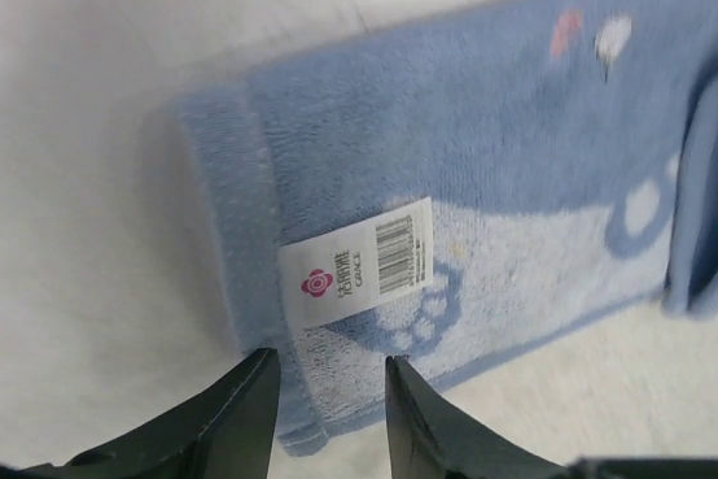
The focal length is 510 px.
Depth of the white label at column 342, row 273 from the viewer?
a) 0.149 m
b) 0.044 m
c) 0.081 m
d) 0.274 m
a
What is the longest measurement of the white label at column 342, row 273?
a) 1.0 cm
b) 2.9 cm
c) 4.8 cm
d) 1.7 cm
c
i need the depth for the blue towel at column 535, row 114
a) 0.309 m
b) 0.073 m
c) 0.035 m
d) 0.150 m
d
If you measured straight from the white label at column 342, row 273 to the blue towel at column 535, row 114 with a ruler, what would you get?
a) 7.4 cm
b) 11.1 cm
a
